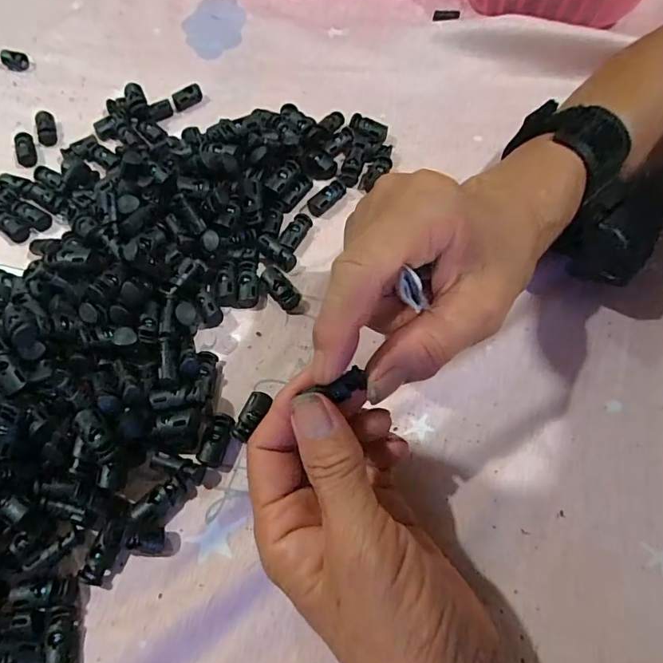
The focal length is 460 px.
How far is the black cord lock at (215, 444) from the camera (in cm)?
24.3
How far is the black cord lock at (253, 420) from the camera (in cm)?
24.9
